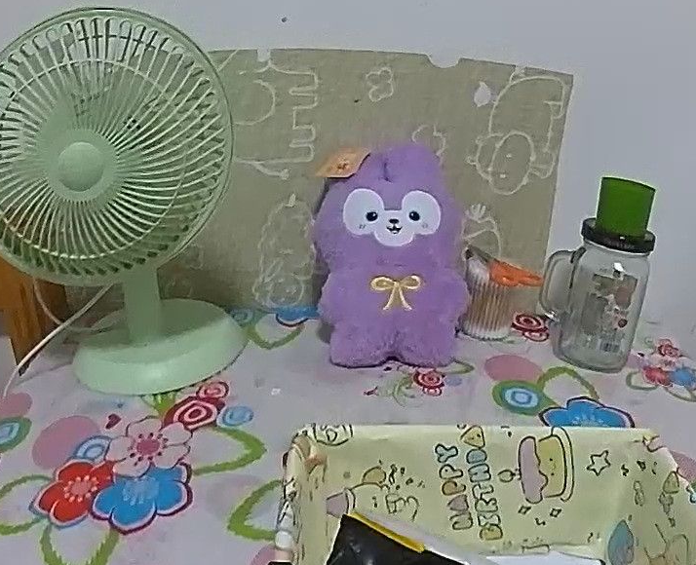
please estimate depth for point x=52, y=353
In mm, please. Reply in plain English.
Point x=52, y=353 lies at roughly 573 millimeters from the camera.
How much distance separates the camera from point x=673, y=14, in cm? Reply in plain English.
Point x=673, y=14 sits 55.8 centimeters from the camera.
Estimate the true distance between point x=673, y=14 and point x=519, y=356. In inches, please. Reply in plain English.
Point x=673, y=14 and point x=519, y=356 sit about 17.0 inches from each other.
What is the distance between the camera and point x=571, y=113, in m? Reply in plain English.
The distance from the camera to point x=571, y=113 is 0.605 meters.
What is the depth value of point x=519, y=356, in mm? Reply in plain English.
In camera coordinates, point x=519, y=356 has a depth of 569 millimeters.
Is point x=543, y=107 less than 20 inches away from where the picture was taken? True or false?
False.
